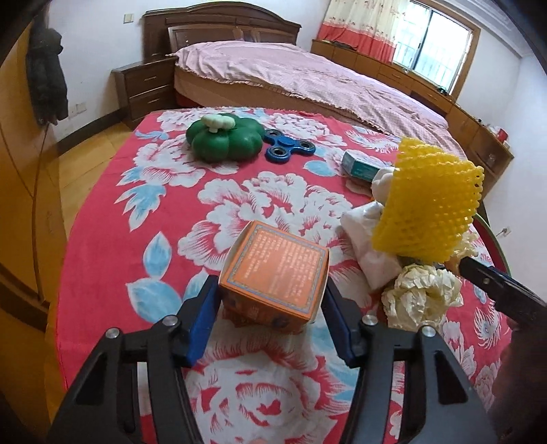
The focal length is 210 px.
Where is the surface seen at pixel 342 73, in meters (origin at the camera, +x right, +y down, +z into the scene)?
(0.593, -1.273, 1.336)

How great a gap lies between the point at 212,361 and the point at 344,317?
8.3 cm

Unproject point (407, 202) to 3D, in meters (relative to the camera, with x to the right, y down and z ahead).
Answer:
(0.083, -0.014, 0.108)

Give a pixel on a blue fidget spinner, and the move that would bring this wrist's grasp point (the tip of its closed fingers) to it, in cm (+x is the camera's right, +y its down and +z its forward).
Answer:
(291,148), offset (2.5, -13.0, 11.5)

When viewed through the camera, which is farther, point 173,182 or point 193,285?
point 173,182

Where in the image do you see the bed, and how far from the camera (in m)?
(307, 79), 0.826 m

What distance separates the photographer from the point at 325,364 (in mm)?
111

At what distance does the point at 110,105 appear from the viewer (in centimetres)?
112.7

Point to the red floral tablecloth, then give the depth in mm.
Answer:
[164, 212], 165 mm

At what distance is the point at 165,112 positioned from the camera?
0.292m

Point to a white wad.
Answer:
[365,235]

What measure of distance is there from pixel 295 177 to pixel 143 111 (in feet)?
5.174

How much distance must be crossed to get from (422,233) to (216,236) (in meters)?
0.150

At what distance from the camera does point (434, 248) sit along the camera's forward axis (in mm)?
117

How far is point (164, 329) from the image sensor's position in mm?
66

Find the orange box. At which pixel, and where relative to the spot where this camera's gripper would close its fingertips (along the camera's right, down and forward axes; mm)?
[275, 269], offset (2, -14, -30)

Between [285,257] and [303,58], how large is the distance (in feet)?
7.182

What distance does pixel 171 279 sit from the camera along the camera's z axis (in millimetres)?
132

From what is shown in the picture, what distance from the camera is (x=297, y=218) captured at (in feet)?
0.602

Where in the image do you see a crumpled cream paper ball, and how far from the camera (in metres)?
(422,295), 0.101 metres

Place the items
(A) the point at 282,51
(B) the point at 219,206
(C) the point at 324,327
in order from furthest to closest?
1. (A) the point at 282,51
2. (B) the point at 219,206
3. (C) the point at 324,327

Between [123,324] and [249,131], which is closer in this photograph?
[123,324]

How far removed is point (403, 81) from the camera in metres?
1.918
